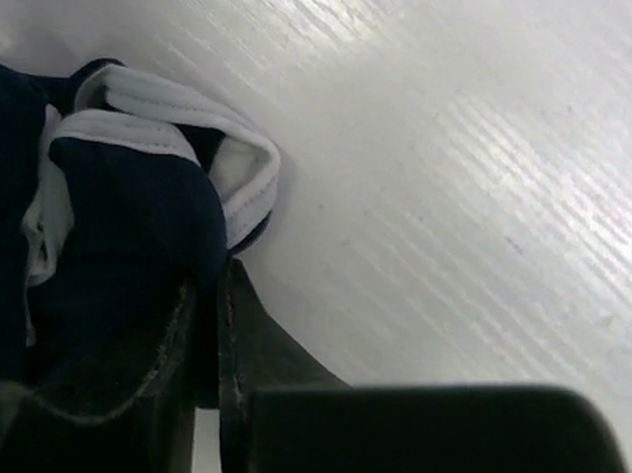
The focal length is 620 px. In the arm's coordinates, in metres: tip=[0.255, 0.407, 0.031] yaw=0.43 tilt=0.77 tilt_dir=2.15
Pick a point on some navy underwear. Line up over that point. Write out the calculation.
Navy underwear: pixel (128, 207)
Spot straight below the gripper: (214, 272)
Error right in the image ≈ -0.016 m
Error up in the image ≈ 0.018 m
Image right, in the arm's axes = (cos(yaw), sin(yaw)) = (cos(0.43), sin(0.43)) = (0.909, 0.417)
Image up, in the arm's axes = (-sin(yaw), cos(yaw)) = (-0.417, 0.909)
Move = error right × image right + error up × image up = -0.016 × (0.909, 0.417) + 0.018 × (-0.417, 0.909) = (-0.022, 0.010) m
Target = tip + move = (0.255, 0.407) + (-0.022, 0.010) = (0.233, 0.417) m
Length of the move = √((-0.022)² + 0.010²) = 0.024 m
Already lined up (within 0.02 m)? 0.024 ≥ 0.02, so no
